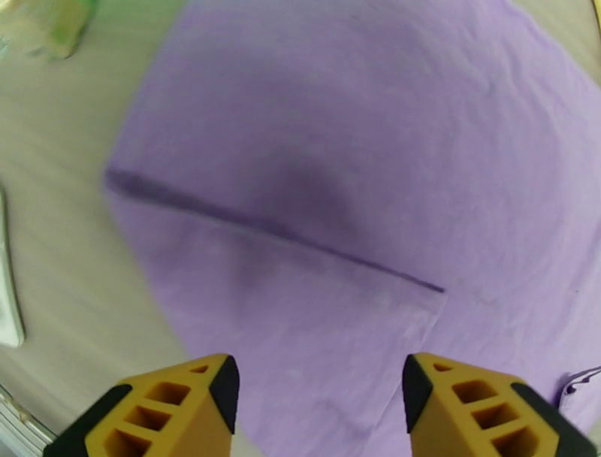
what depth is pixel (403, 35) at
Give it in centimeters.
~15.7 centimeters
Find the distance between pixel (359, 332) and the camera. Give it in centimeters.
~15.8 centimeters
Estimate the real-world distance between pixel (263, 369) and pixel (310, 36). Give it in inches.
~7.1 inches
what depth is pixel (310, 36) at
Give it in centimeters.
~15.0 centimeters
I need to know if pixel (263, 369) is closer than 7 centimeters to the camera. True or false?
false
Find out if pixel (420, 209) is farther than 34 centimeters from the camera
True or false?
false
